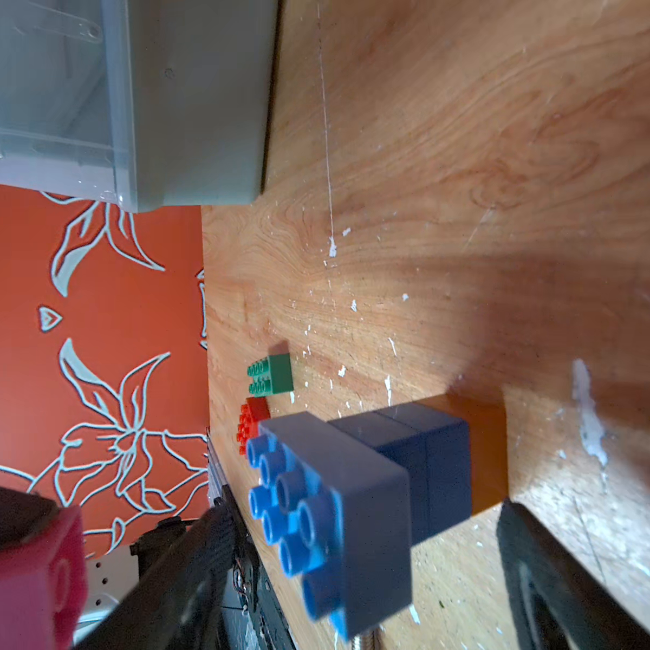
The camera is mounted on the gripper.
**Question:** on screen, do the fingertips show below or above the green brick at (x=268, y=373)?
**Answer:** Below.

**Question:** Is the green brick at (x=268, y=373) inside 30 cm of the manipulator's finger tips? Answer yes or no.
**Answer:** Yes.

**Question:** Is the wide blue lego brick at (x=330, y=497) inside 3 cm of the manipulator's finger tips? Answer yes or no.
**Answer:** Yes.

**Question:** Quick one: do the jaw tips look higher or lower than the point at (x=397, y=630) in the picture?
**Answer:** Higher.

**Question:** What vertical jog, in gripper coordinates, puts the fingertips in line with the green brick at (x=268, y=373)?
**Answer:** Down: 9.6 cm.

